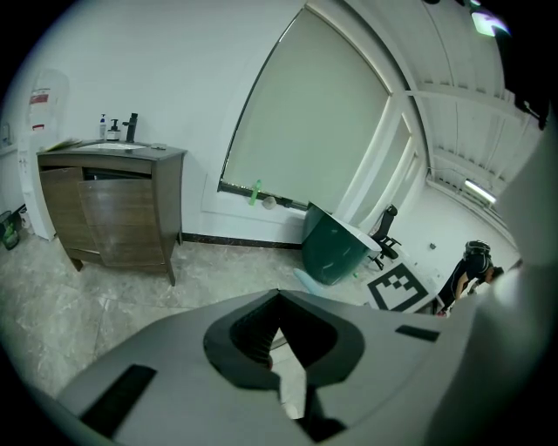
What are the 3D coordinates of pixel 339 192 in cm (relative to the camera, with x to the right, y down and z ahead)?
(85.1, -44.6, 168.0)

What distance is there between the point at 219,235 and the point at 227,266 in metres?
0.310

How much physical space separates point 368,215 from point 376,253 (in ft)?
4.396

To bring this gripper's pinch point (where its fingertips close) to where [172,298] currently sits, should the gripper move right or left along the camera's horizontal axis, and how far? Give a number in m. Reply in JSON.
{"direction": "left", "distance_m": 0.648}

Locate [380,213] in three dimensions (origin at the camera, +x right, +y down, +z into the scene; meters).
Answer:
(1.945, -0.220, 2.116)

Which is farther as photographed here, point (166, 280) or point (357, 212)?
point (357, 212)

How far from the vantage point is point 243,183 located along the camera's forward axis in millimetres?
1178

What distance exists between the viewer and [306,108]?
96.2 cm

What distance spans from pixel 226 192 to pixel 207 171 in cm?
37.6

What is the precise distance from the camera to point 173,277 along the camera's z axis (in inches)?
26.50

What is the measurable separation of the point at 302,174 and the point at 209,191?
3.059 feet

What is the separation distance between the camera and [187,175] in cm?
79.9

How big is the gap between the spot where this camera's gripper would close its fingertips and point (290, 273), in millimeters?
1230

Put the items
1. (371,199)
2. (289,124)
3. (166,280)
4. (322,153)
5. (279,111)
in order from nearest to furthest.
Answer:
(166,280) → (279,111) → (289,124) → (322,153) → (371,199)

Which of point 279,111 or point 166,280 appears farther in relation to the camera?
point 279,111

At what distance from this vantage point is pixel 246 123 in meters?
0.899

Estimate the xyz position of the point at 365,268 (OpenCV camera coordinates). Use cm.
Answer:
(152.6, 74.9, 197.4)

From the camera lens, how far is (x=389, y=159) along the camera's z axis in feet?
5.420

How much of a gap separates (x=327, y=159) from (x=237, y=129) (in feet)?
3.218

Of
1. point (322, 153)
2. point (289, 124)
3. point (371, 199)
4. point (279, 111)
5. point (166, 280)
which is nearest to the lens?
point (166, 280)

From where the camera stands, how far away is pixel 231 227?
3.833ft

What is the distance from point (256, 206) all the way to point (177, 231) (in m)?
0.696

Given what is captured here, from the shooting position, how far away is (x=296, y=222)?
4.700ft

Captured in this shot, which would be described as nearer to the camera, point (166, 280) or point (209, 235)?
point (166, 280)

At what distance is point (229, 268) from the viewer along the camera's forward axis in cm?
102.7

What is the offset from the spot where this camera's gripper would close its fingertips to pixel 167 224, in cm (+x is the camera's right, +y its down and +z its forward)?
(-59.9, -6.0, 48.4)

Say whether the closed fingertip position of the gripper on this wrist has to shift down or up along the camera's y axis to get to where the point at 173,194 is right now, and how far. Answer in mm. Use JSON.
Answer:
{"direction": "up", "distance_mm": 237}
